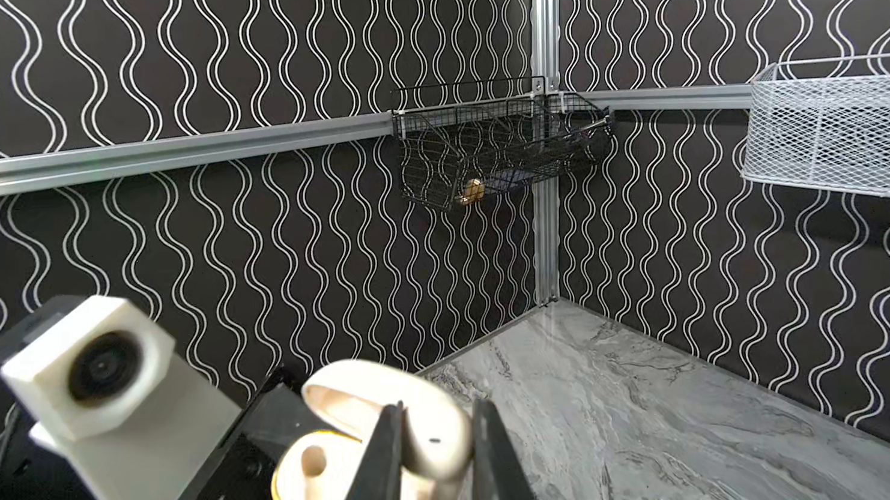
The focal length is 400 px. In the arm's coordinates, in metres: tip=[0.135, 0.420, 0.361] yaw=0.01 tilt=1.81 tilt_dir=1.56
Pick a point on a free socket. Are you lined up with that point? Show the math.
Free socket: at (311, 460)
Spot straight below the gripper: below the image
Gap right in the image ≈ -0.036 m
Gap up in the image ≈ 0.016 m
Image right, in the arm's axes = (cos(yaw), sin(yaw)) = (cos(0.01), sin(0.01)) = (1.000, 0.010)
Image up, in the arm's axes = (-sin(yaw), cos(yaw)) = (-0.010, 1.000)
Move = gap right · image right + gap up · image up = -0.036 · (1.000, 0.010) + 0.016 · (-0.010, 1.000) = (-0.036, 0.016) m
Target = tip + move = (0.135, 0.420) + (-0.036, 0.016) = (0.099, 0.436) m
Length of the move = √((-0.036)² + 0.016²) = 0.039 m
Lined up (within 0.02 m)? 0.039 ≥ 0.02, so no
